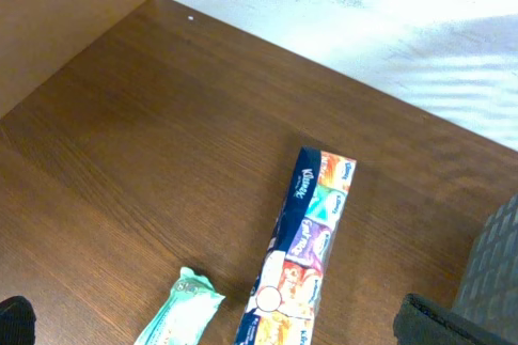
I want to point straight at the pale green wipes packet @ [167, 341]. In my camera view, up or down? Down
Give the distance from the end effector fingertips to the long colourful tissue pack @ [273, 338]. About 282 mm
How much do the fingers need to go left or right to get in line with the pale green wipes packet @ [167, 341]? Left 66 mm
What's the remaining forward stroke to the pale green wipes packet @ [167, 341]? About 193 mm
